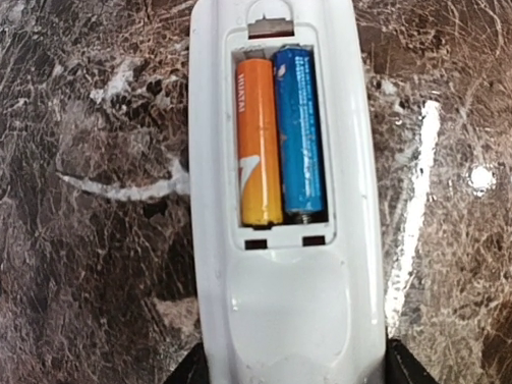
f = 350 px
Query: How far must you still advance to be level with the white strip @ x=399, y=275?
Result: 1.5 centimetres
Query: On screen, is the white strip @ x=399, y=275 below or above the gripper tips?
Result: above
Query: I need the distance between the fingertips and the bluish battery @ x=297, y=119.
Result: 6.8 centimetres
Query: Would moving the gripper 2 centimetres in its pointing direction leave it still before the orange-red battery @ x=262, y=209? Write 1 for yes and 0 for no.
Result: 0
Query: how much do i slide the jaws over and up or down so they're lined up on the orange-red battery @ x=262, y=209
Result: left: 0.9 centimetres, up: 4.6 centimetres
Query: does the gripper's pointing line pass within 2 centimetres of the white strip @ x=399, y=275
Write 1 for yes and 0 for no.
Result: 0
